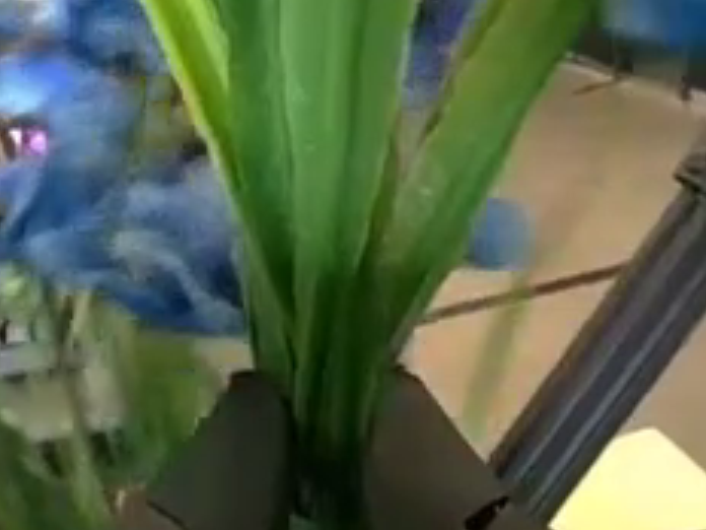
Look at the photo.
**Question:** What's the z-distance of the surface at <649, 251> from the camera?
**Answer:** 32.2 cm

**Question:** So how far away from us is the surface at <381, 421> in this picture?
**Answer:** 9.1 cm

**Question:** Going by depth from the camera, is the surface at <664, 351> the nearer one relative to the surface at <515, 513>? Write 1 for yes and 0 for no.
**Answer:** 0

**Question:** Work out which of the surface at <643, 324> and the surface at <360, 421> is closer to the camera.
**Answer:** the surface at <360, 421>

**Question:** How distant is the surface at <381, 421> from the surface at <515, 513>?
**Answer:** 1.8 cm

